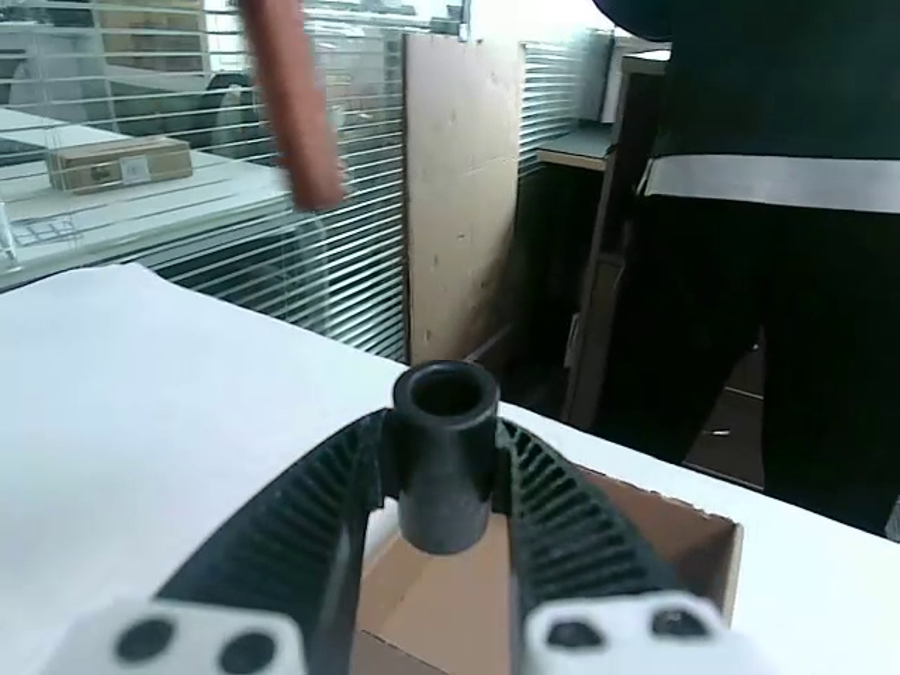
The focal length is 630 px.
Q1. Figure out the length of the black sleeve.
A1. Around 4.3 cm

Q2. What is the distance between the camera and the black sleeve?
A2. Around 12.0 cm

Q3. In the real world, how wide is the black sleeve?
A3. Around 1.9 cm

